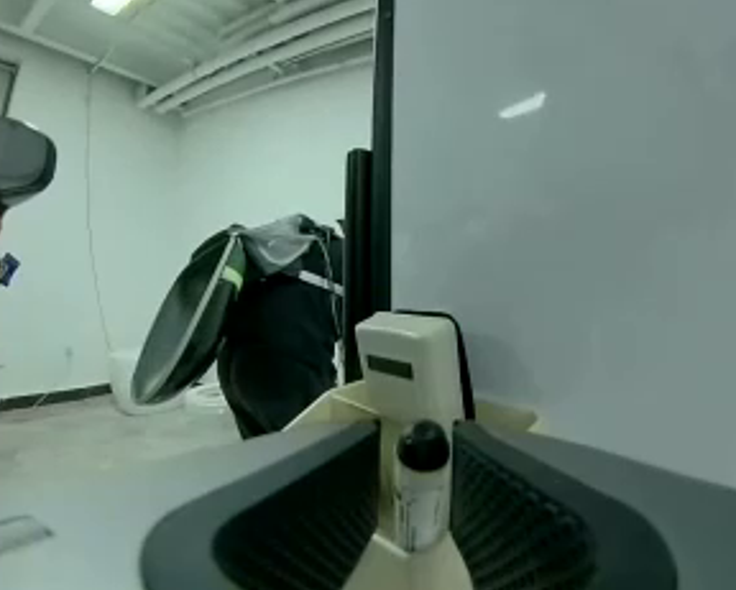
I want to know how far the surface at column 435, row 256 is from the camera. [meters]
Roughly 0.25m
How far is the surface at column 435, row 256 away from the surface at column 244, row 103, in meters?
Roughly 3.57m
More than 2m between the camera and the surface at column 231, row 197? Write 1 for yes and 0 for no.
1
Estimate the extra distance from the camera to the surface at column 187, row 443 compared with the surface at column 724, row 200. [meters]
Roughly 2.30m
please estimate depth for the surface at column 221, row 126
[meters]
Roughly 3.35m
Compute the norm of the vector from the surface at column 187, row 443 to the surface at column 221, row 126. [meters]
Roughly 2.69m
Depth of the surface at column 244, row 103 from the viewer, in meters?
Roughly 3.17m
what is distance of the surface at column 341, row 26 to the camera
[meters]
Roughly 2.07m
